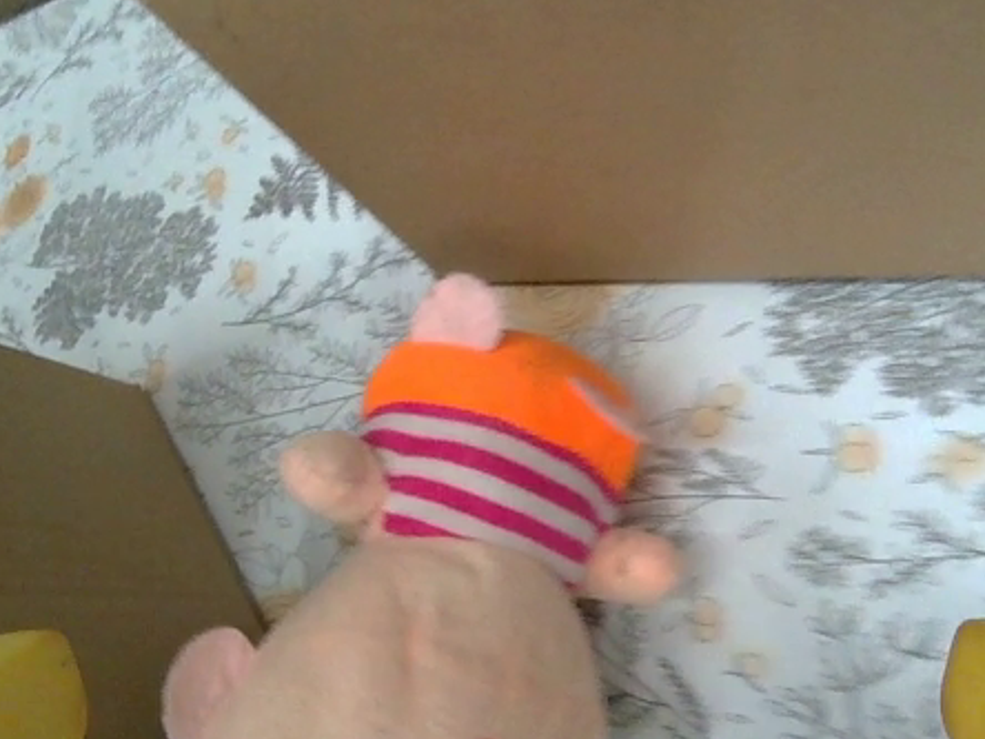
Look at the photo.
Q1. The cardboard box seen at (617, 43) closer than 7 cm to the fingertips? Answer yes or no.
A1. No.

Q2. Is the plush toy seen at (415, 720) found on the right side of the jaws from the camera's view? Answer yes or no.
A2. No.

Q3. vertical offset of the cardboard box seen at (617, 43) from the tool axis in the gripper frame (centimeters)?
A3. Up 5.1 cm.

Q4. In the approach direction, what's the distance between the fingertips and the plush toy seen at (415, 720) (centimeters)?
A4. About 7.6 cm.

